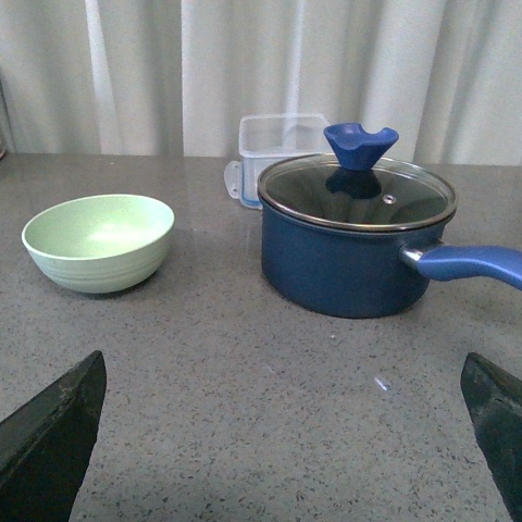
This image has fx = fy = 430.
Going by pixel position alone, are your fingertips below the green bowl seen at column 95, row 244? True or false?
true
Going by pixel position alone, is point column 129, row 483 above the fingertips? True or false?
false
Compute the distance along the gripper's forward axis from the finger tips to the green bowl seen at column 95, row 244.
0.31 metres
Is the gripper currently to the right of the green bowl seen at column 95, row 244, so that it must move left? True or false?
true
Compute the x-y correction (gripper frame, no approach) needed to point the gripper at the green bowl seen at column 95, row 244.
0.16 metres left / 0.13 metres down
